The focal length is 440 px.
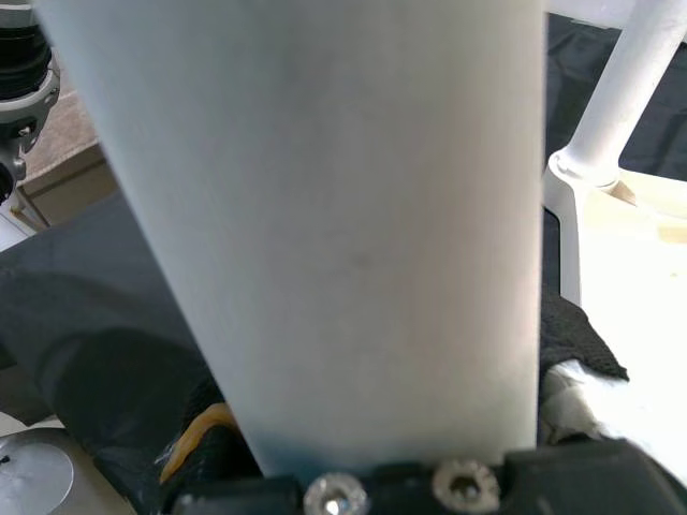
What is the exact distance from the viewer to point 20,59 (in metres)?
0.24

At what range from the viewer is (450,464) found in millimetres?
58

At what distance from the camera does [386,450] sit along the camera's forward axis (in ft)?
0.22

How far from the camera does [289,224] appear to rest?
0.165 ft

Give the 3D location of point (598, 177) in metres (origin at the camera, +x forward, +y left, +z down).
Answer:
(0.334, -0.197, -0.058)

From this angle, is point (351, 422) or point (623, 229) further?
point (623, 229)

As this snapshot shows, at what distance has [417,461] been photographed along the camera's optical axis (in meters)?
0.07

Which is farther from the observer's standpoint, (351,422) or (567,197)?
(567,197)

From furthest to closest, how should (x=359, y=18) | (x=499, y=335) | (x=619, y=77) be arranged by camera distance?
1. (x=619, y=77)
2. (x=499, y=335)
3. (x=359, y=18)

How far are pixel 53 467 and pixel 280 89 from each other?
1.176 feet

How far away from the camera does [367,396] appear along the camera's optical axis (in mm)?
63

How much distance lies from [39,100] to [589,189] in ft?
1.28

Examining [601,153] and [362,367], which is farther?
[601,153]

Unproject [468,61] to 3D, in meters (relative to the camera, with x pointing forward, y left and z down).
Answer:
(0.046, -0.013, -0.020)

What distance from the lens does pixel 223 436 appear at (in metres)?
0.07

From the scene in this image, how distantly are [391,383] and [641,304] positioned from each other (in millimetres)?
345

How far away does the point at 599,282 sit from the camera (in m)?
0.33

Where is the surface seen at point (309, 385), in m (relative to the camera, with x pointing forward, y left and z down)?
(0.063, 0.005, 0.019)

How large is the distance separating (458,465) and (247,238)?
41 mm

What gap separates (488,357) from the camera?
0.06 m

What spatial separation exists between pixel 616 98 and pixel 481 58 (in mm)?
327

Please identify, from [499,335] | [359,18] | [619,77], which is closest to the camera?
[359,18]
